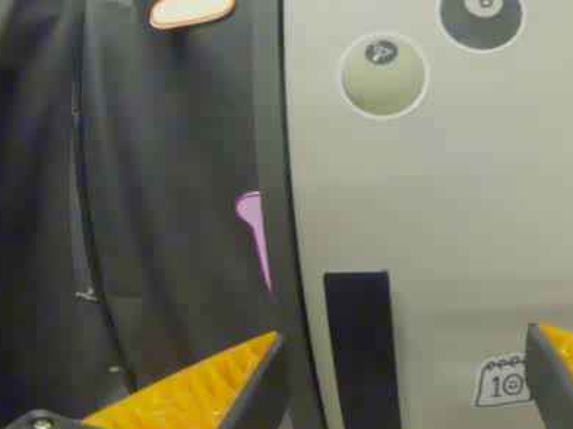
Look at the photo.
Of the stickers near column 478, row 12 and pixel column 209, row 231, the lower depth value goes to the stickers near column 478, row 12.
Measured from the camera, pixel column 402, row 51 is 208 millimeters away.
Relative to the camera, pixel column 214, row 193 sits at a depth of 763 millimeters.
The depth of pixel column 361, row 59 is 215 millimeters.
Measured from the camera, pixel column 449, row 330 is 219 millimeters away.
In the comparison between pixel column 161, row 43 and pixel column 332, row 168, the closer to the camera is pixel column 332, row 168.
